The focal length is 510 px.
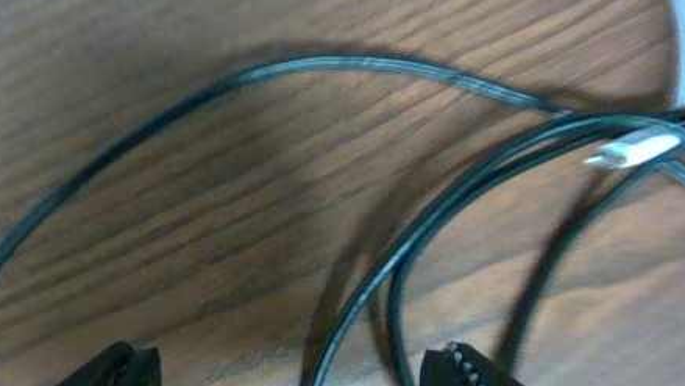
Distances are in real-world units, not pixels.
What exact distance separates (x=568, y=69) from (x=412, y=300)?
0.09 meters

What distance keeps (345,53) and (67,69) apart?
86 millimetres

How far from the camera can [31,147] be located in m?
0.14

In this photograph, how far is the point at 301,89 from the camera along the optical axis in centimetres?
15.8

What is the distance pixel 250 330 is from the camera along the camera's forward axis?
0.14 metres

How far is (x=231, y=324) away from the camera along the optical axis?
142 mm

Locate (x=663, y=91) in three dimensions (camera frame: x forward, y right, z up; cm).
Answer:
(17.7, 10.5, 3.4)

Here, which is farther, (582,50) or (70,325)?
(582,50)

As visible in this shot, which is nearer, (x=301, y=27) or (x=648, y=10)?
(x=301, y=27)

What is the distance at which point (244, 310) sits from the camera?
144 mm

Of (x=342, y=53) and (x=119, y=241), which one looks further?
(x=342, y=53)

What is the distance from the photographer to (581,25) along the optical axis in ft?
0.58

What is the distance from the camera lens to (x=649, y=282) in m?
0.17

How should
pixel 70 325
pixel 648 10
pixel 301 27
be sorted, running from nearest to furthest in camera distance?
pixel 70 325 → pixel 301 27 → pixel 648 10

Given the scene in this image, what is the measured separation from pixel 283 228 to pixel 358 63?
57 millimetres

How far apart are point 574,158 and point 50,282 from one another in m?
0.16

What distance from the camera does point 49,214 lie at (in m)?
0.14

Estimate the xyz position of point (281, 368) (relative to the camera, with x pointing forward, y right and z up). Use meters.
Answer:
(0.143, -0.018, -0.050)

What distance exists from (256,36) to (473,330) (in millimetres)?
111

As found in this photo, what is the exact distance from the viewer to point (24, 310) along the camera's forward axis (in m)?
0.13

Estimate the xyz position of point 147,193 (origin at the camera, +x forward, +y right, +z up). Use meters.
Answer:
(0.145, -0.058, 0.000)

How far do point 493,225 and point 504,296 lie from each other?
0.069ft

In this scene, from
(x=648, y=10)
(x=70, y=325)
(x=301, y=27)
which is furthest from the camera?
(x=648, y=10)
